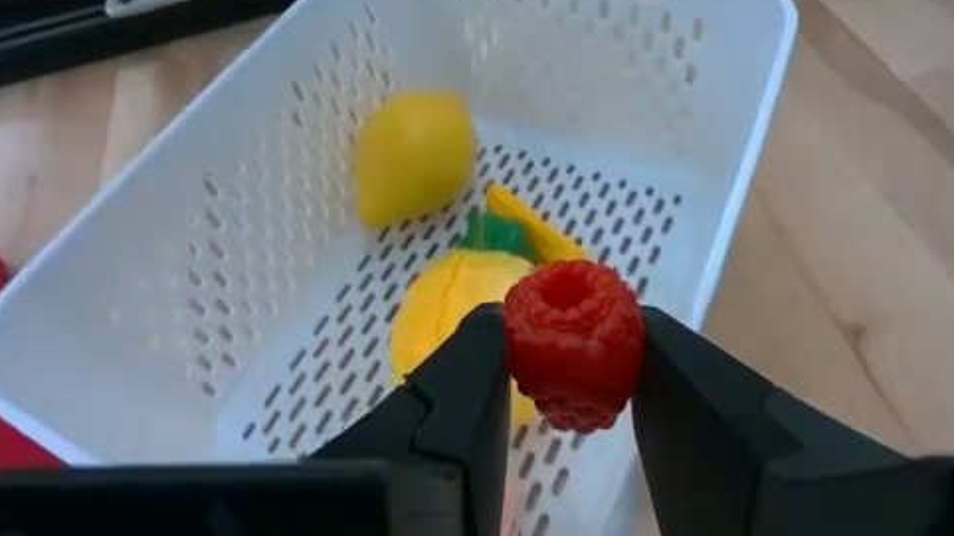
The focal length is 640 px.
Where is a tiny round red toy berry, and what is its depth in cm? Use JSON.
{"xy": [571, 307], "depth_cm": 10.1}
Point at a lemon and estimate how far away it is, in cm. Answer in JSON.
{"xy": [416, 139], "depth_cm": 22.9}
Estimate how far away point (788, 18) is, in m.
0.17
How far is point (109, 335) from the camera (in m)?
0.17
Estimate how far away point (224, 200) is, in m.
0.19
